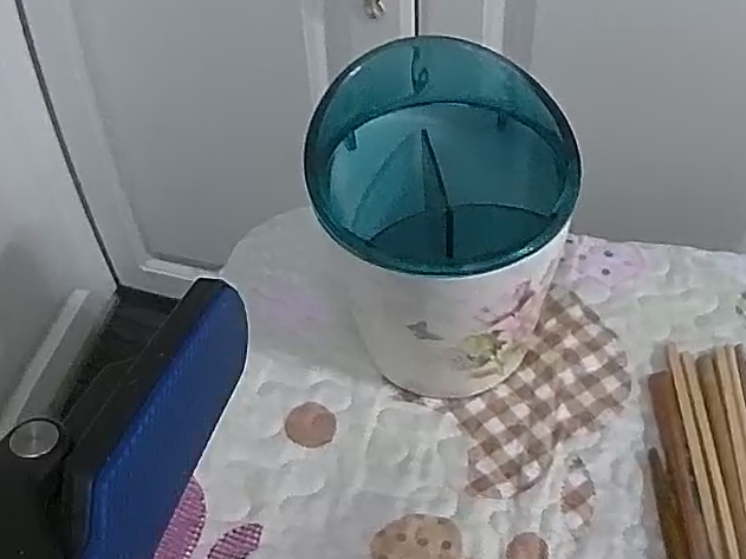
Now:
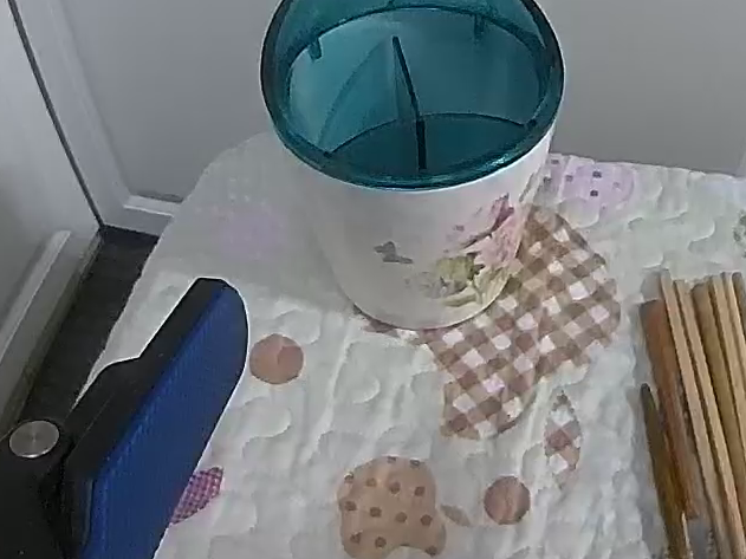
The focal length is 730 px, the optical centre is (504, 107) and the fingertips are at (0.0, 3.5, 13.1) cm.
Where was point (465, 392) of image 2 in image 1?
[487, 456]
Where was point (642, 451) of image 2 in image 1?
[651, 508]
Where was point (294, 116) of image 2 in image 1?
[333, 203]
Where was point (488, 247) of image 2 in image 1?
[511, 325]
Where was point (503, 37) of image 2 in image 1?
[524, 132]
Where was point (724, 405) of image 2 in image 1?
[726, 467]
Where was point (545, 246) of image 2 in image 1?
[560, 321]
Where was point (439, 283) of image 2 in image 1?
[465, 357]
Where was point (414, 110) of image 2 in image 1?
[443, 200]
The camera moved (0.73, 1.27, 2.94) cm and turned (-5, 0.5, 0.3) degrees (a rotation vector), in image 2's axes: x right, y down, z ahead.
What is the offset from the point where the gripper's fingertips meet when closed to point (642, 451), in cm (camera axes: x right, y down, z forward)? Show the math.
Same point in image 1: (651, 508)
Lens distortion: too large to triangulate
Estimated depth ~ 28.8 cm
Right of the camera ~ 6.0 cm
Down from the camera ~ 14.9 cm
Offset = (right, down, depth) - fingertips = (6.0, 14.9, 28.8) - (0.0, 3.5, 13.1) = (6.0, 11.4, 15.7) cm
Would the fingertips close on that exact spot? no
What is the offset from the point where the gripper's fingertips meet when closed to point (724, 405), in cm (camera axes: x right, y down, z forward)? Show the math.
Same point in image 1: (726, 467)
Lens distortion: too large to triangulate
Estimated depth ~ 30.0 cm
Right of the camera ~ 9.9 cm
Down from the camera ~ 13.5 cm
Offset = (right, down, depth) - fingertips = (9.9, 13.5, 30.0) - (0.0, 3.5, 13.1) = (9.9, 10.0, 16.9) cm
Would the fingertips close on that exact spot? no
